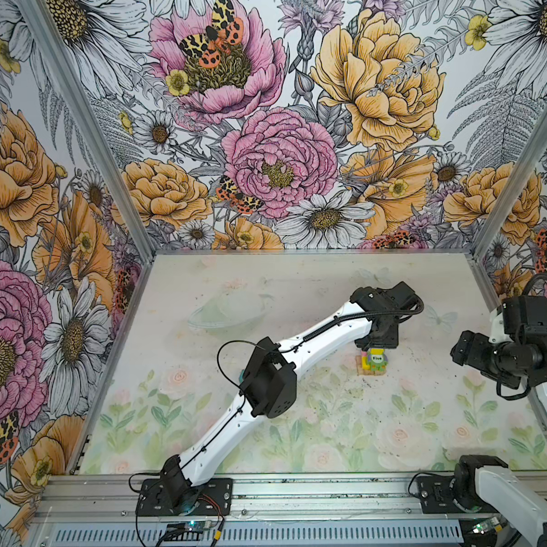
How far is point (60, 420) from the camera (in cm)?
81.7
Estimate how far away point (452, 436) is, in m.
0.84
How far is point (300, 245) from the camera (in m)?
1.26
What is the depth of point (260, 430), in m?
0.85
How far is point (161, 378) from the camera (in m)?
0.93
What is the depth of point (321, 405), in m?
0.89
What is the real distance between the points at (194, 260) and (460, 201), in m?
0.92
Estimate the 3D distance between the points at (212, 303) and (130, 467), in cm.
48.5
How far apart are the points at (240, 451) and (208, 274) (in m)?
0.59
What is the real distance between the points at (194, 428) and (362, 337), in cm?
49.7
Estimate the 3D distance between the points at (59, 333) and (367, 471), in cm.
78.6
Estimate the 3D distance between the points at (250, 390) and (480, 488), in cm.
46.0
